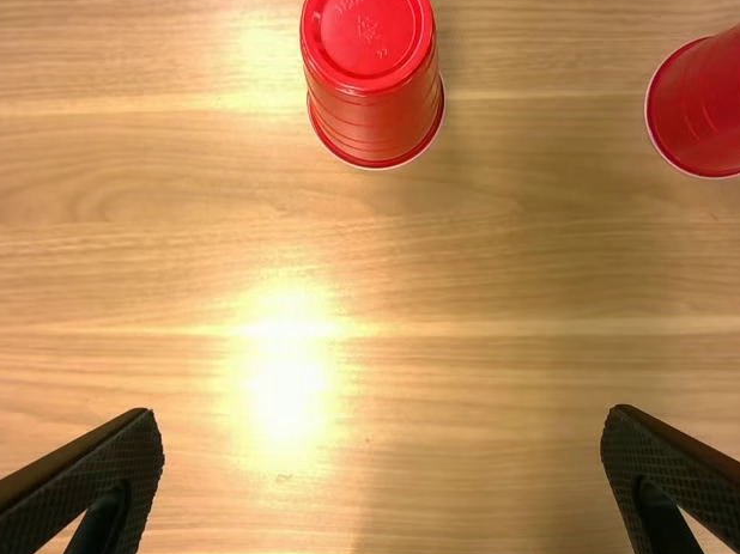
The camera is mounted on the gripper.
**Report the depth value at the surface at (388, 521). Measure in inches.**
It's 13.6 in away.

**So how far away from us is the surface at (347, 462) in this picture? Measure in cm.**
I'd say 34.4 cm.

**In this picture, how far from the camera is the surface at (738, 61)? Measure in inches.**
The surface at (738, 61) sits about 9.7 in away.

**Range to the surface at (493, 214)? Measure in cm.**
I'd estimate 32.6 cm.

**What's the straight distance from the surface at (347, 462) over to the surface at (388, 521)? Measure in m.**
About 0.054 m.

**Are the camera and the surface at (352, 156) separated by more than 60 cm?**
no

